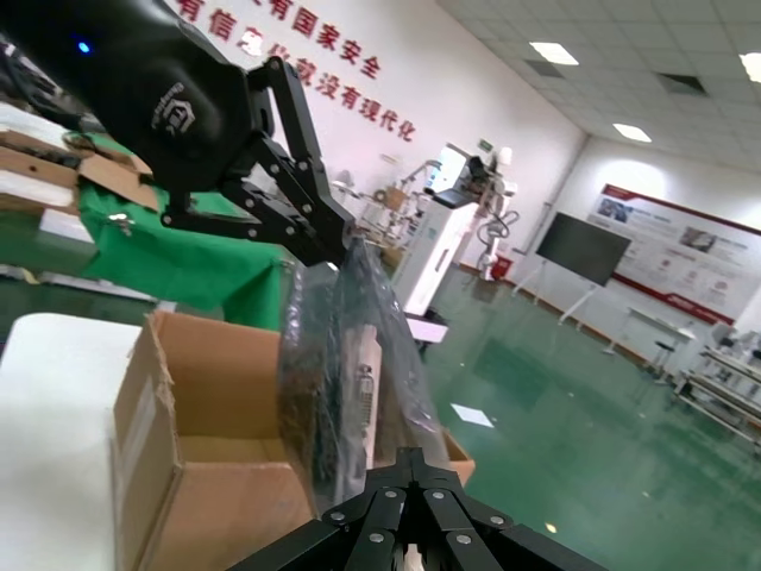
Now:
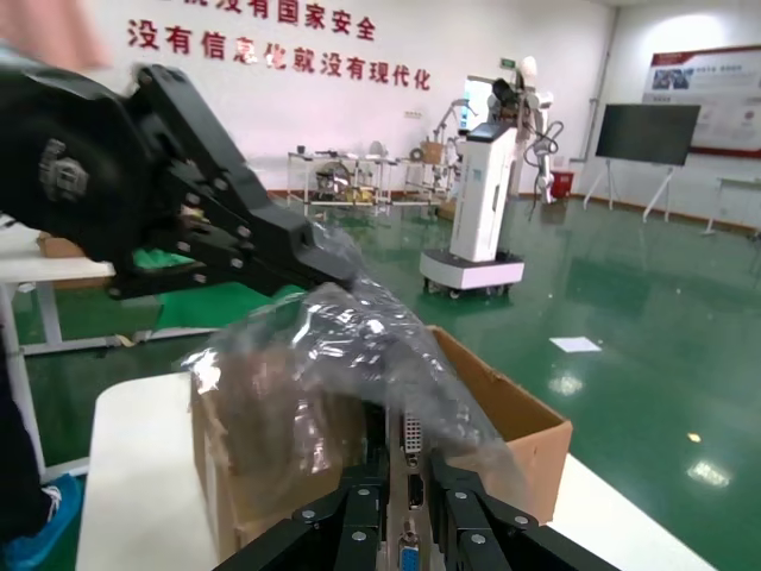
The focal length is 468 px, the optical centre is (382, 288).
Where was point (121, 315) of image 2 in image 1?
[34, 250]
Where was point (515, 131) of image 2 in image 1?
[476, 207]
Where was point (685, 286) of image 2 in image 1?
[577, 392]
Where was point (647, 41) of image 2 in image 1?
[604, 171]
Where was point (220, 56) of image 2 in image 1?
[225, 36]
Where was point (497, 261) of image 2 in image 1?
[425, 317]
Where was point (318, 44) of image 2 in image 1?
[322, 62]
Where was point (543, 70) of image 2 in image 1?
[514, 163]
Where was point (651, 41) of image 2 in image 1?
[607, 172]
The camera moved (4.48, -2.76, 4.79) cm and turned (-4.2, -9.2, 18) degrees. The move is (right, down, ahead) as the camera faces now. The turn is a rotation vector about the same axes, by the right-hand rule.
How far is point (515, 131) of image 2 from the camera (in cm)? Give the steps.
Same point in image 1: (476, 207)
Lens distortion: small
Corrected for the turn = (476, 207) rotated by (4.2, 9.2, -18) degrees = (521, 128)
Parallax in x = 521 - 515 = 6 px, too small to triangulate
Depth by eye ~ 293.4 cm
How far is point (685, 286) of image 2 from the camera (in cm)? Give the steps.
Same point in image 1: (577, 392)
Lens distortion: small
Corrected for the turn = (577, 392) rotated by (4.2, 9.2, -18) degrees = (689, 282)
Parallax in x = 689 - 685 = 4 px, too small to triangulate
Depth by eye ~ 389.2 cm
